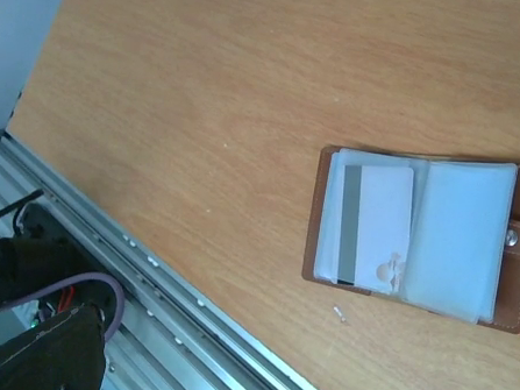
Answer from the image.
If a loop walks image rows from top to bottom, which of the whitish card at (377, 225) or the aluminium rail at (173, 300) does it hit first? the whitish card
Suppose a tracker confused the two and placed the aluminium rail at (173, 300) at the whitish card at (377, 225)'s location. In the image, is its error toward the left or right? right
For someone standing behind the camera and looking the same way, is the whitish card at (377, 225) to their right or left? right
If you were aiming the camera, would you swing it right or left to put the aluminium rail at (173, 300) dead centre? left
